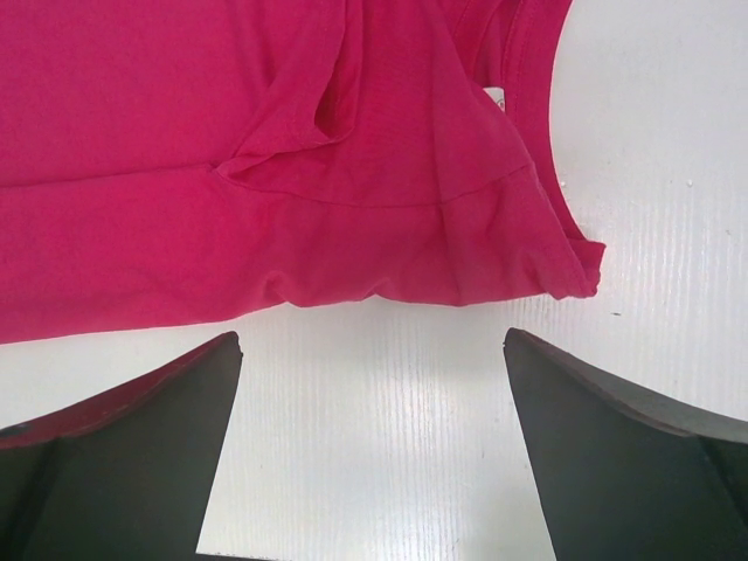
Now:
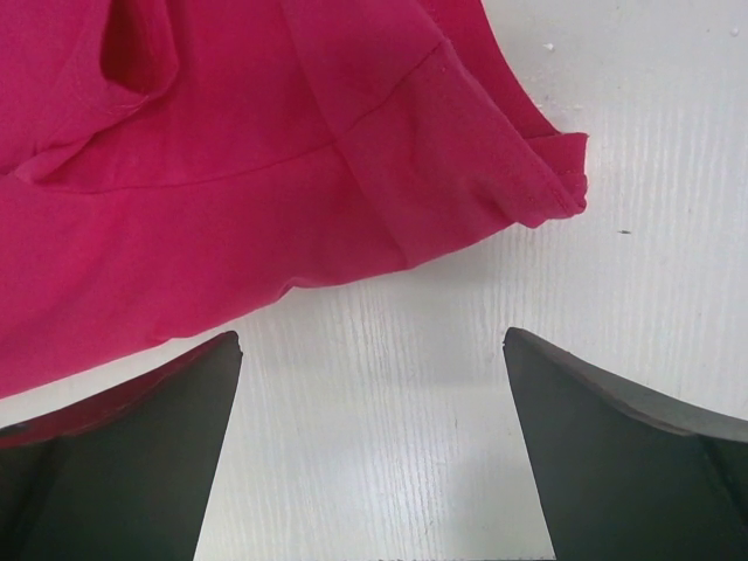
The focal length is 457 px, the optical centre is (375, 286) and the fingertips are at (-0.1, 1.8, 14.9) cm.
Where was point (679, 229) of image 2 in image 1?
[657, 315]
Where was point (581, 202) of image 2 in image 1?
[593, 289]
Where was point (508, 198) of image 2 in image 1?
[546, 273]
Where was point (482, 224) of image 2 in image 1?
[522, 287]
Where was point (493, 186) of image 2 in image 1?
[538, 263]
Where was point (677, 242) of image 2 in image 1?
[655, 325]
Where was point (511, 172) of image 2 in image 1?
[552, 256]
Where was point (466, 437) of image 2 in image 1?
[491, 468]
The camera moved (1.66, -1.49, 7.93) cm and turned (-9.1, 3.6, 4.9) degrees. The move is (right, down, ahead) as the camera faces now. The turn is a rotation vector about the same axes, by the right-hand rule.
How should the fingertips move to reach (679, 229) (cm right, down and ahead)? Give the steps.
In image 1: (657, 315)
Lens distortion: small
Corrected for the turn = (657, 315) rotated by (9.1, -3.6, -4.9) degrees = (619, 220)
Disparity in x = 619 − 679 = -60 px
Pixels from centre = 619 − 375 = 244 px
Depth = (focal length × move right − pixels from centre × move ahead) ÷ disparity = (457 × 1.66 − 244 × 7.93) ÷ (-60) = (758.62 − 1934.92) ÷ (-60) = -1176.3 ÷ (-60) = 19.6 cm
Right of the camera = (x − centre x) × depth ÷ focal length = (679 − 375) × 19.6 ÷ 457 = 13.0 cm
Down from the camera = (y − centre y) × depth ÷ focal length = (229 − 286) × 19.6 ÷ 457 = -2.4 cm
Offset = (right, down, depth) − fingertips = (13.0, -2.4, 19.6) − (-0.1, 1.8, 14.9) = (13.1, -4.2, 4.7) cm
If I closed now, would that point be between the fingertips? no
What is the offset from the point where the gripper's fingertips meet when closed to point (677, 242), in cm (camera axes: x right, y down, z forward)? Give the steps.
In image 1: (655, 325)
Lens distortion: small
Corrected for the turn = (655, 325) rotated by (9.1, -3.6, -4.9) degrees = (617, 230)
Disparity in x = 617 − 677 = -60 px
Pixels from centre = 617 − 375 = 242 px
Depth = (focal length × move right − pixels from centre × move ahead) ÷ disparity = (457 × 1.66 − 242 × 7.93) ÷ (-60) = (758.62 − 1919.06) ÷ (-60) = -1160.44 ÷ (-60) = 19.3 cm
Right of the camera ≈ 12.9 cm
Down from the camera ≈ -1.9 cm
Offset = (right, down, depth) − fingertips = (12.9, -1.9, 19.3) − (-0.1, 1.8, 14.9) = (13.0, -3.7, 4.4) cm
If I closed now, would that point be between the fingertips? no
